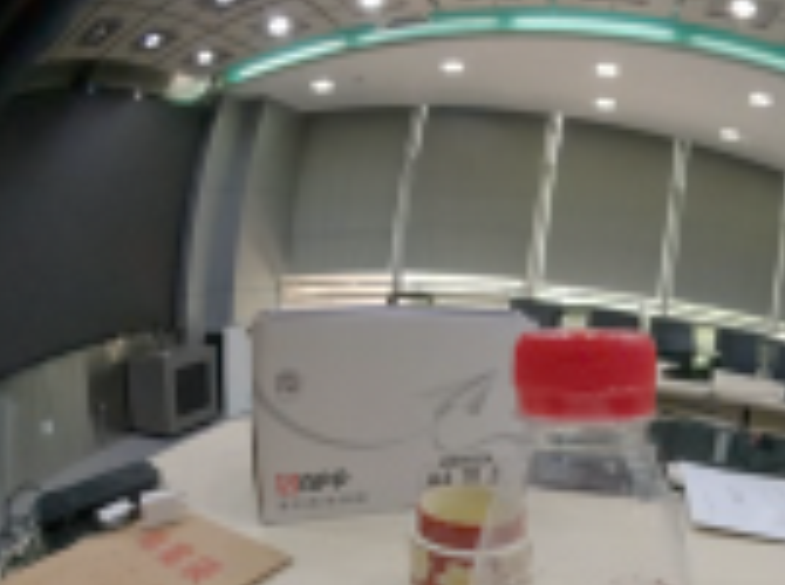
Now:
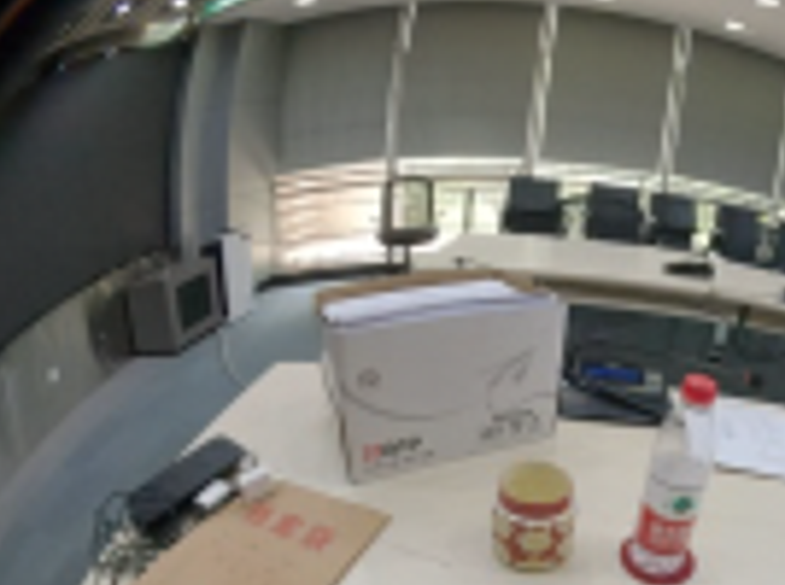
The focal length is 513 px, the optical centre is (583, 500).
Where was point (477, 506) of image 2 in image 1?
[400, 551]
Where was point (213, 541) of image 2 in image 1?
[98, 556]
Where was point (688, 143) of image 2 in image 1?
[686, 262]
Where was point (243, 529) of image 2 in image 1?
[131, 550]
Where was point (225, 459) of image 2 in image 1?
[138, 481]
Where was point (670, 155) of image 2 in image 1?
[670, 273]
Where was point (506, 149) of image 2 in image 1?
[508, 269]
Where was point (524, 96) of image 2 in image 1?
[527, 214]
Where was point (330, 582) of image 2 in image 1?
out of view
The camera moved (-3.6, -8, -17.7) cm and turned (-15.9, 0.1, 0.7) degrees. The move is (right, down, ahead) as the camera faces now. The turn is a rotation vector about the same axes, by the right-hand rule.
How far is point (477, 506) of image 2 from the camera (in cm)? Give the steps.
Same point in image 1: (400, 551)
Lens distortion: too large to triangulate
Estimated depth ≈ 63.6 cm
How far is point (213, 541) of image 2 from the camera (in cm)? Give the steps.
Same point in image 1: (98, 556)
Lens distortion: too large to triangulate
Estimated depth ≈ 51.0 cm
